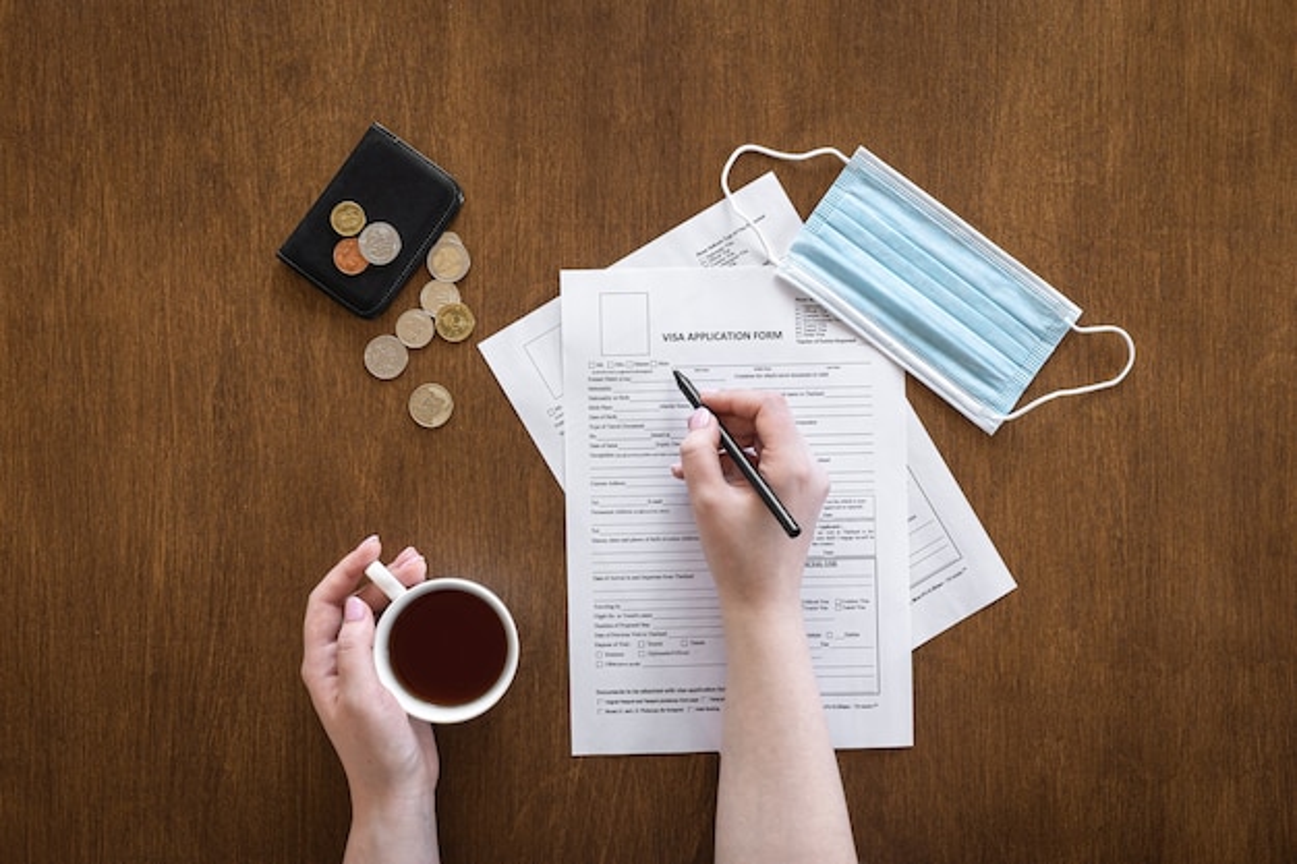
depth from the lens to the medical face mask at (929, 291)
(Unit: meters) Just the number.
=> 0.907
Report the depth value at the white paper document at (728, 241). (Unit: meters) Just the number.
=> 0.903
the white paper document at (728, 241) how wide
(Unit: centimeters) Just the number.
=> 21.9
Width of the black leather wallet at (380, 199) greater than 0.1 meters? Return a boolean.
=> false
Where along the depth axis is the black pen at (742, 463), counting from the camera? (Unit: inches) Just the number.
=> 33.6
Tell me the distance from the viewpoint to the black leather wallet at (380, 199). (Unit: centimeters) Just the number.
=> 88.8
